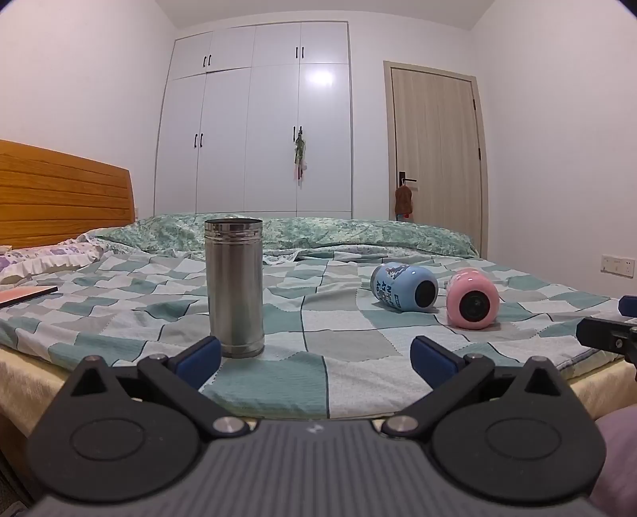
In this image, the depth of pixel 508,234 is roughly 2.00 meters.
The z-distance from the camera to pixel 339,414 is 0.20 meters.
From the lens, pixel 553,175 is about 1.40 meters away.
